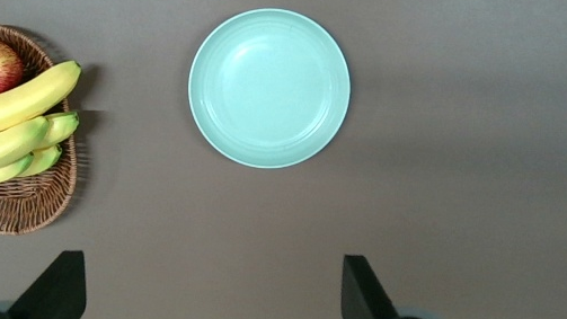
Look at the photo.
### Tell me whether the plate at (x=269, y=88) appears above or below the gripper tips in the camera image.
The plate at (x=269, y=88) appears above the gripper tips in the camera image.

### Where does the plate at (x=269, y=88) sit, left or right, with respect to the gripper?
Confirmed: right.

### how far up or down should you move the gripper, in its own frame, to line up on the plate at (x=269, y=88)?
Go 2.4 in up.

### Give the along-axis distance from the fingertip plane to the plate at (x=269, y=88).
Approximately 15.8 in.

